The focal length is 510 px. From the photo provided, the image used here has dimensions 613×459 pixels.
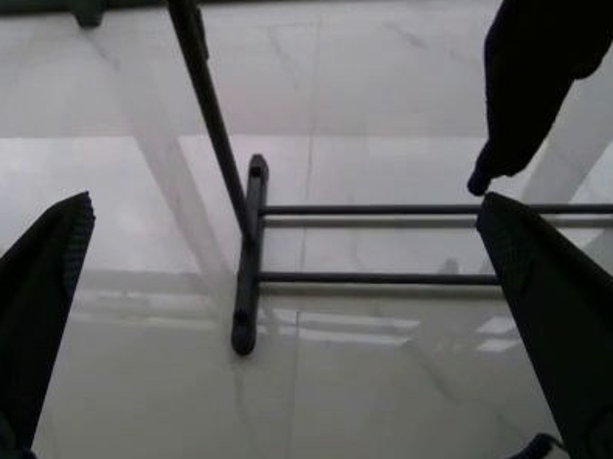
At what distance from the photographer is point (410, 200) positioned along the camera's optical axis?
1000 millimetres

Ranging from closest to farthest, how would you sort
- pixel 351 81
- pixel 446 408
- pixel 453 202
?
pixel 446 408 → pixel 453 202 → pixel 351 81

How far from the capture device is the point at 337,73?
1.17 m

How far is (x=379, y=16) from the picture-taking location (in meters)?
1.26

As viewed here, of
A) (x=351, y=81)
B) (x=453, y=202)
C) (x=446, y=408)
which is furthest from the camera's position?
(x=351, y=81)

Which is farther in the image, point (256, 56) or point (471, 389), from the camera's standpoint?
point (256, 56)

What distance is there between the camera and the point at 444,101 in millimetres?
1121

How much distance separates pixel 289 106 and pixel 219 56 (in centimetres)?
23.9

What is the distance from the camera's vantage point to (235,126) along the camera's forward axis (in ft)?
3.61

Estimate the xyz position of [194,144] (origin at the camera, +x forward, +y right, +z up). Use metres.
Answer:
(1.078, -0.243, 0.183)

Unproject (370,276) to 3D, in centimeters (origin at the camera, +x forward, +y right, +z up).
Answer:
(89.8, 10.6, -8.1)

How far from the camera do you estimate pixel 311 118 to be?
1.11m

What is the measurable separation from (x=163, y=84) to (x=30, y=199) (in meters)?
0.41

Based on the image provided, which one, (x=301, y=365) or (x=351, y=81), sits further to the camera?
(x=351, y=81)

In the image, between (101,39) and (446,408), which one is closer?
(446,408)

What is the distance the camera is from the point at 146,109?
44.52 inches

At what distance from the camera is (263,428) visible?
78.9 cm

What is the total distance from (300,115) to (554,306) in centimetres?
96.1

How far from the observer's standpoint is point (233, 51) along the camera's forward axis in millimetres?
1218

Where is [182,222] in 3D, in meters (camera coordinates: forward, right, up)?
(0.981, -0.246, 0.014)

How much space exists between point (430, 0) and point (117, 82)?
79.1 centimetres

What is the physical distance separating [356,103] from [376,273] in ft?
1.37

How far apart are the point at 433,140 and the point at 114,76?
2.491ft
